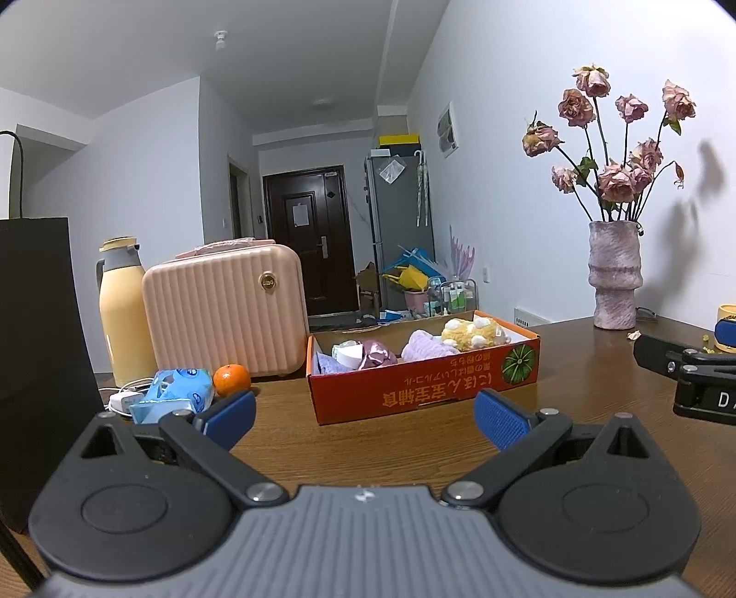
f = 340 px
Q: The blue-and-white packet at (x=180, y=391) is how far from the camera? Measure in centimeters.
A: 40.8
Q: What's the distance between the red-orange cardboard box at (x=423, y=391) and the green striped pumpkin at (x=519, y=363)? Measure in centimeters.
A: 14.2
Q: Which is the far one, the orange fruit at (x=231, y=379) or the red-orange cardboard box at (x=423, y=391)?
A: orange fruit
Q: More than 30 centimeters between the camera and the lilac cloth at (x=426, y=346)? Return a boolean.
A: True
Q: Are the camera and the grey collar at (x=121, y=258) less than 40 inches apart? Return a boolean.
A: True
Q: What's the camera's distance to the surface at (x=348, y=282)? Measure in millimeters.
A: 4856
